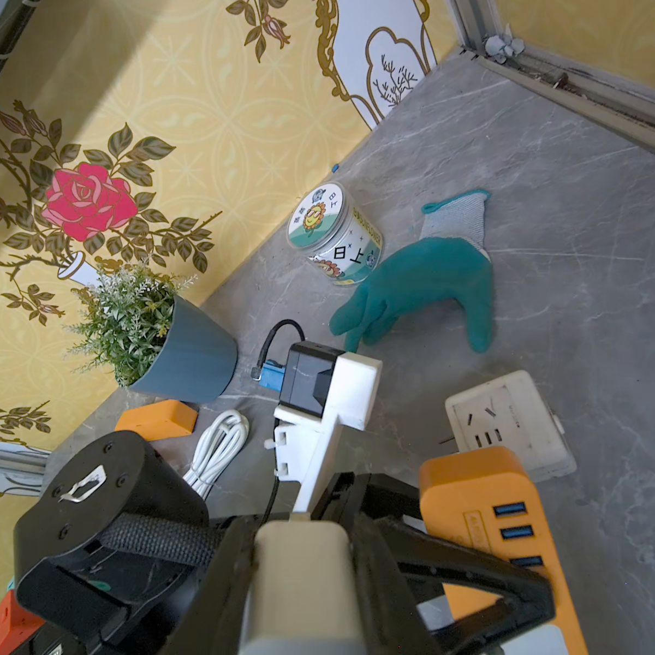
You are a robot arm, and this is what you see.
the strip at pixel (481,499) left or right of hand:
Right.
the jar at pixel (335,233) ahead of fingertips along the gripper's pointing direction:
329 millimeters.
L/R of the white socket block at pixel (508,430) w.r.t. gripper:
Right.
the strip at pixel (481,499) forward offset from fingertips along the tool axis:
43 millimeters.
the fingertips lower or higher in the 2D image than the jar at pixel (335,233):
Lower.
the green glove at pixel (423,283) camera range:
343 millimeters.
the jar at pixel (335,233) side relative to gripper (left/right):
Right.
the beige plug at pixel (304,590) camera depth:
74 millimeters.
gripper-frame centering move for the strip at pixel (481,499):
Right by 75 millimeters; down by 37 millimeters.
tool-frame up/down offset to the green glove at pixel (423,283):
Down by 30 millimeters.
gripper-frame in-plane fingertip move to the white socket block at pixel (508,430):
Right by 135 millimeters; down by 70 millimeters.
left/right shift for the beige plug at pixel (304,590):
Right by 2 millimeters.
